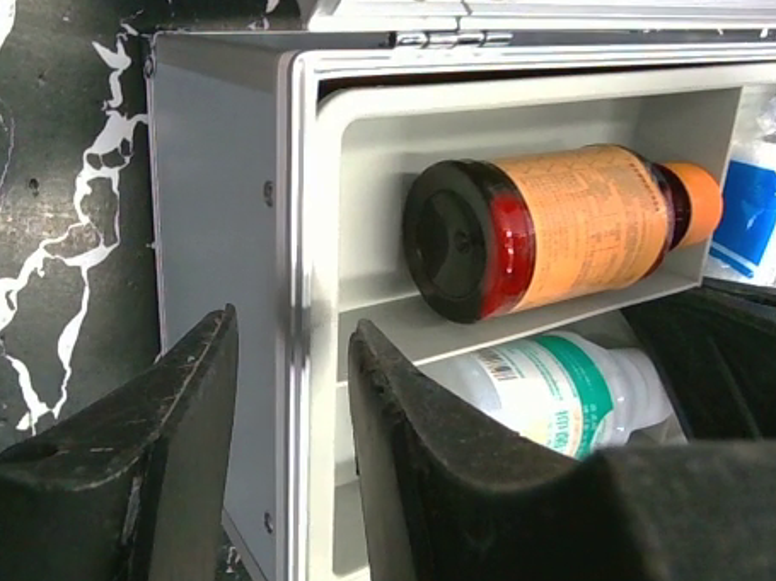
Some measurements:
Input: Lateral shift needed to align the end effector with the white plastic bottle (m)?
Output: 0.084 right
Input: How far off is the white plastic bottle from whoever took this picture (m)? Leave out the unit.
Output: 0.199
